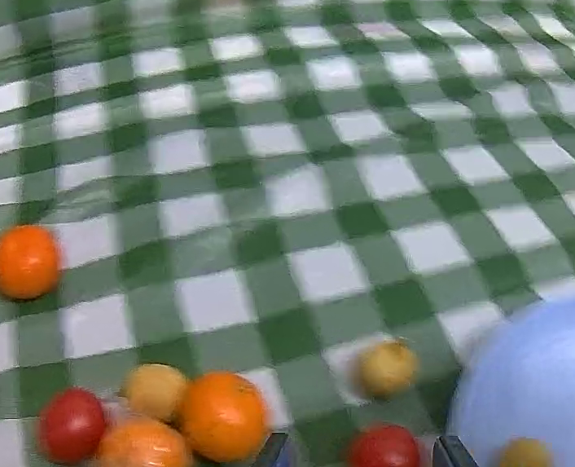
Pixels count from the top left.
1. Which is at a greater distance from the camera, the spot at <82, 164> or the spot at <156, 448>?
The spot at <82, 164>
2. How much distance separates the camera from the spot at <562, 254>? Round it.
34 centimetres
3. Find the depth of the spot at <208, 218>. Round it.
34 centimetres
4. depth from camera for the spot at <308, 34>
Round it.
48 centimetres
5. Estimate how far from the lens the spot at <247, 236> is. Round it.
34 centimetres
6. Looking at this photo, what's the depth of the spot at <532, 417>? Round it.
26 centimetres
